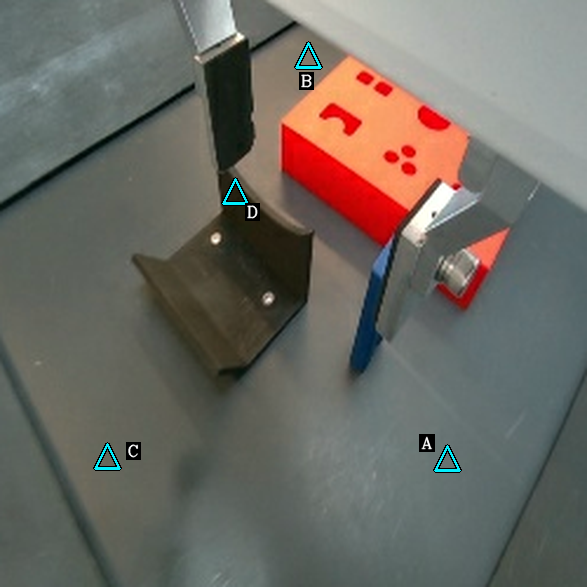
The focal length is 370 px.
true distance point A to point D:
24.8 cm.
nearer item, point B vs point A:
Point A.
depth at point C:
28.1 cm.
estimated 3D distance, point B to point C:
46.8 cm.
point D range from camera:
33.9 cm.
